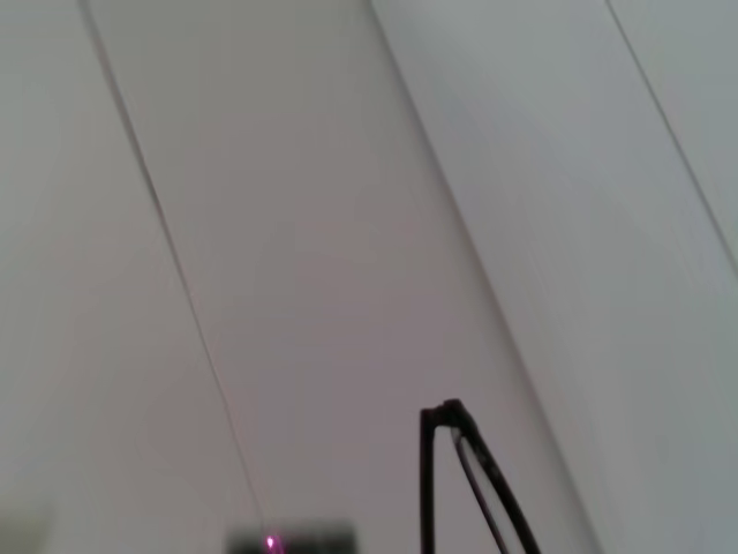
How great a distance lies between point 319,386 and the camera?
806 millimetres

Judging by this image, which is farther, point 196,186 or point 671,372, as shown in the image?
point 196,186

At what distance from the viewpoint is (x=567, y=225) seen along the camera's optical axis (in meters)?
0.721

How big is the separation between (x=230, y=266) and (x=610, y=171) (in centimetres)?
42.6

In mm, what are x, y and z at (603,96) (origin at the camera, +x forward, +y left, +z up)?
(651, -210, 169)

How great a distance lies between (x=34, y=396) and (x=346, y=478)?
1.146ft

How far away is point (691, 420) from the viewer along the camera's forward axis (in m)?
0.630

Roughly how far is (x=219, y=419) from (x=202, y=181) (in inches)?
10.69

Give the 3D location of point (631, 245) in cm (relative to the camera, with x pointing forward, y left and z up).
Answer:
(64.2, -23.3, 3.1)

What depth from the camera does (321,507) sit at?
784 mm

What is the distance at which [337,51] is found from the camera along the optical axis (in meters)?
0.852

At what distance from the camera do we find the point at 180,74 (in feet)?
2.655

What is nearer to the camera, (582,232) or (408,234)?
(582,232)

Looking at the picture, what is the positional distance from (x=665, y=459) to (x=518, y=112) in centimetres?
37.7

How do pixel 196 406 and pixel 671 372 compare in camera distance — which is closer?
pixel 671 372

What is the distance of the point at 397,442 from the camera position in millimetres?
811

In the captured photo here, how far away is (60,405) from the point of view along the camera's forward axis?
757 mm

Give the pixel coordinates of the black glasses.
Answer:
(428, 485)
